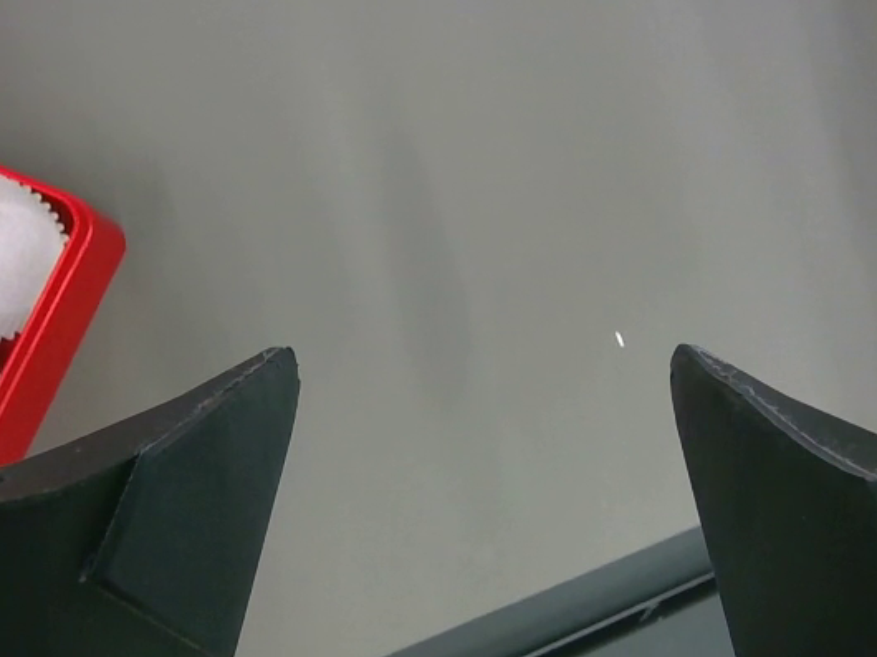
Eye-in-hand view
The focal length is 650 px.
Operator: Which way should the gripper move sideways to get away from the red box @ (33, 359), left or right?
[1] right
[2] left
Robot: [1] right
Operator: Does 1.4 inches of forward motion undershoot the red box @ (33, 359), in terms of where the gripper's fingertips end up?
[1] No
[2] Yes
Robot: [2] Yes
